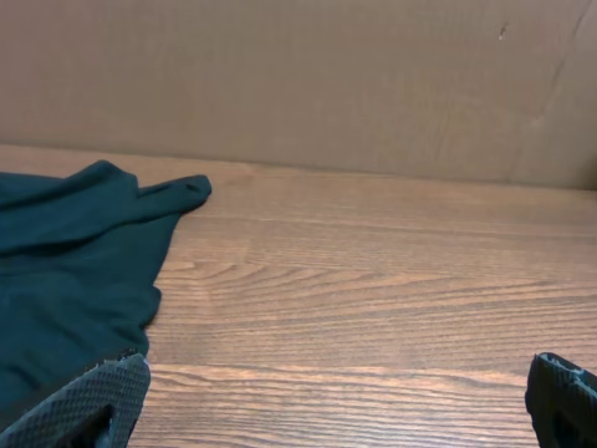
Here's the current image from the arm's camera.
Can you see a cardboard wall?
Yes
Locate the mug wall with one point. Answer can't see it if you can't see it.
can't see it
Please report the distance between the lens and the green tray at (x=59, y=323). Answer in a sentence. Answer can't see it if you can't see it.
can't see it
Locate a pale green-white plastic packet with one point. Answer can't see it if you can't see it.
can't see it
